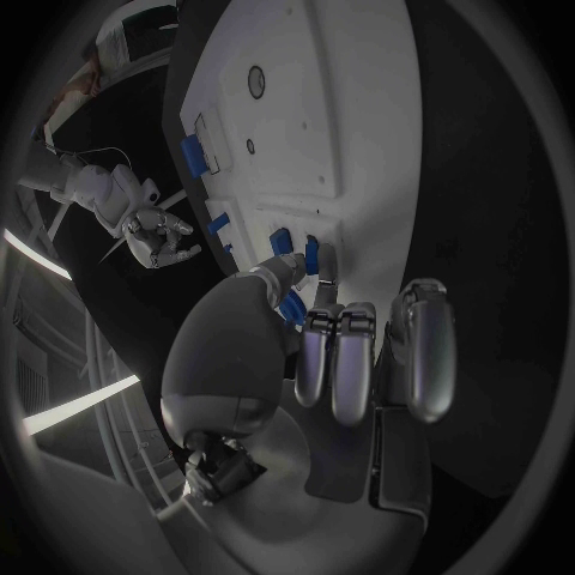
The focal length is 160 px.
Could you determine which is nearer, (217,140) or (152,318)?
(217,140)

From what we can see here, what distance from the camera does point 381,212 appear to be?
90mm

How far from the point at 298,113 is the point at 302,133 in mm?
11

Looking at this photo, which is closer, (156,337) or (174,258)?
(174,258)

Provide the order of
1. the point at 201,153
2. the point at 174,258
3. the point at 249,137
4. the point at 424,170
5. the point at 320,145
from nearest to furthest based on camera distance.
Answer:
the point at 424,170 < the point at 320,145 < the point at 249,137 < the point at 201,153 < the point at 174,258

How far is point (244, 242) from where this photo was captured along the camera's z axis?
0.266 metres

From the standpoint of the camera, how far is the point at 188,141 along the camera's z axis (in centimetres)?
19.5

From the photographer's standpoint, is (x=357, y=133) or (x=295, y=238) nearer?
(x=357, y=133)

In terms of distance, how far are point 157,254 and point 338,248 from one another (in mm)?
339

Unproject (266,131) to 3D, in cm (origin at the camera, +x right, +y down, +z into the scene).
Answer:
(-2.0, -10.2, 10.8)

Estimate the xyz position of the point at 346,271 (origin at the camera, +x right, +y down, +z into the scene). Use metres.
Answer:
(0.051, -0.013, 0.142)

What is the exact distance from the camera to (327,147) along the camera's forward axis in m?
0.084

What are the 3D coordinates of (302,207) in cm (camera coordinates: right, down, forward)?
(1.1, -5.9, 14.1)

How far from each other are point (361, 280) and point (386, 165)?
0.080 meters

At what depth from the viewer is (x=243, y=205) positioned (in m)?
0.220

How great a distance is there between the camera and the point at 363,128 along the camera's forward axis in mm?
69

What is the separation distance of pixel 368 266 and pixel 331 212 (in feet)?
0.148

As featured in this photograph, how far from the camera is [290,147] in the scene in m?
0.103

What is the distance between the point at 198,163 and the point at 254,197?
0.138m

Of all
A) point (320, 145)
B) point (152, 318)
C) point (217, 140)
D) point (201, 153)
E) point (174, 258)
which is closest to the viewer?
point (320, 145)

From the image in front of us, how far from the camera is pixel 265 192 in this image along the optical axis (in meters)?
0.155

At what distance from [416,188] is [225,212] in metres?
0.264

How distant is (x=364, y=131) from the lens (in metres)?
0.069
